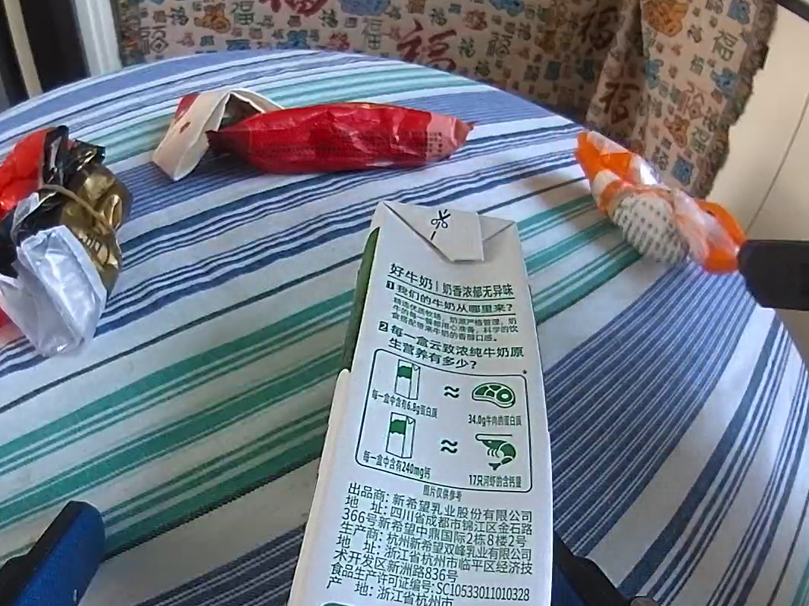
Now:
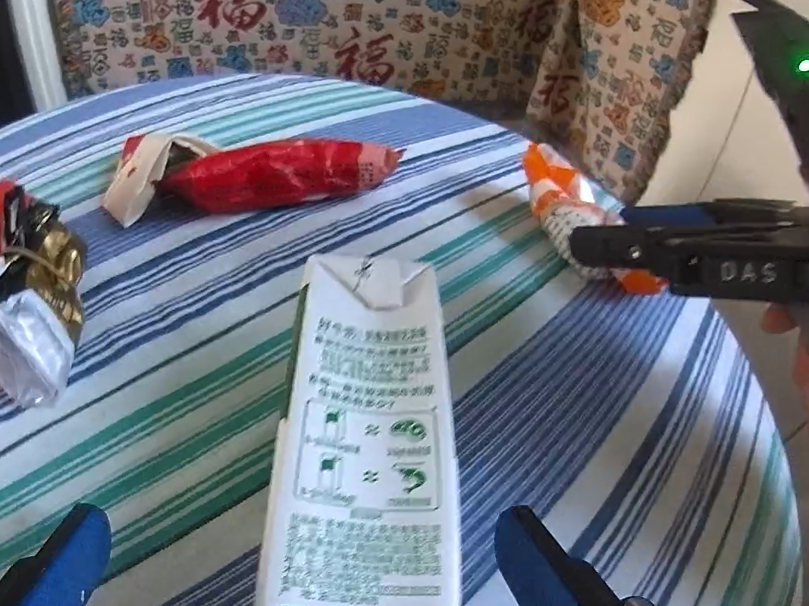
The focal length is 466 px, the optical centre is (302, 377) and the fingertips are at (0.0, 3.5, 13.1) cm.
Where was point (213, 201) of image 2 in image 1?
[271, 160]
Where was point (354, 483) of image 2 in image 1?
[429, 452]
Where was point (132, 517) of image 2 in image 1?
[153, 483]
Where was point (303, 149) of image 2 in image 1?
[369, 113]
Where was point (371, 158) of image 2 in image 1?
[440, 128]
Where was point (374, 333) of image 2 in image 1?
[453, 287]
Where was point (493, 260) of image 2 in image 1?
[561, 246]
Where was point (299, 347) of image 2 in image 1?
[366, 293]
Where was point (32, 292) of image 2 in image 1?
[65, 229]
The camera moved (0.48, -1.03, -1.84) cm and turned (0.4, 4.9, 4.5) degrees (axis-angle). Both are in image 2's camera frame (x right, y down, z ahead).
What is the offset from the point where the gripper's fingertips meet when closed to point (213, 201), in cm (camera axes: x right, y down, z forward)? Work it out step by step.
Match in image 1: (271, 160)
Lens distortion: too large to triangulate
Depth by eye ≈ 21.1 cm
Right of the camera ≈ -4.3 cm
Down from the camera ≈ -8.5 cm
Offset = (right, down, depth) - fingertips = (-4.3, -8.5, 21.1) - (0.0, 3.5, 13.1) = (-4.3, -12.0, 8.0) cm
Between the fingers? no
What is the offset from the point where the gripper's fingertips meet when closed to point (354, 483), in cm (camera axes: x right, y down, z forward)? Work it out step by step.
Match in image 1: (429, 452)
Lens distortion: small
With the camera's turn undone = (429, 452) rotated by (-0.4, -4.9, -4.5) degrees = (393, 445)
Parallax in x = 393 - 354 = 39 px
Pixels from centre = 393 - 302 = 91 px
Depth = (focal length × move right - pixels from centre × move ahead) / parallax = (466 × 0.48 - 91 × (-1.84)) / 39 = (223.68 - (-167.44)) / 39 = 391.12 / 39 = 10.0 cm
Right of the camera = (x - centre x) × depth / focal length = (354 - 302) × 10.0 / 466 = 1.1 cm
Down from the camera = (y - centre y) × depth / focal length = (483 - 377) × 10.0 / 466 = 2.3 cm
Offset = (right, down, depth) - fingertips = (1.1, 2.3, 10.0) - (0.0, 3.5, 13.1) = (1.1, -1.2, -3.1) cm
Between the fingers? no
